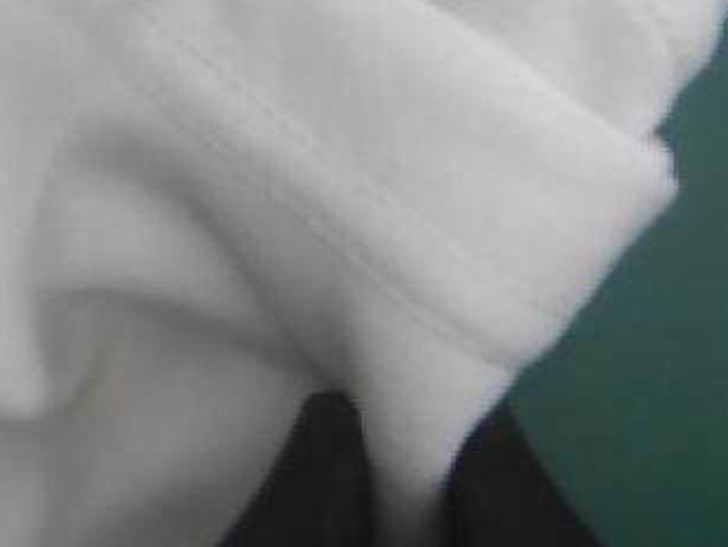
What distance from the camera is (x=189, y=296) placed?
0.142 m

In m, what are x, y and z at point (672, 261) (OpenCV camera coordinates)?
(0.064, -0.002, 0.239)

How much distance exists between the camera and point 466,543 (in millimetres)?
94

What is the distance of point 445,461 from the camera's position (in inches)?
4.16

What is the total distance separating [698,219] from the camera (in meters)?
0.239

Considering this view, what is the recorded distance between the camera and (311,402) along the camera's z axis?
117 mm

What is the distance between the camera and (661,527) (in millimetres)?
246

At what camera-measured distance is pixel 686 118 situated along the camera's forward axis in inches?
9.32

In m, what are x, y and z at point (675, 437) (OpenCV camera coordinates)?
(0.064, 0.034, 0.244)

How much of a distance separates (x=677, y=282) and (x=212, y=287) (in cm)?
12.9

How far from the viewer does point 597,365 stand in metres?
0.241

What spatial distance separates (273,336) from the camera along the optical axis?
0.139 m

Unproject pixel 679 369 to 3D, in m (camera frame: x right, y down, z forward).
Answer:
(0.065, 0.020, 0.242)
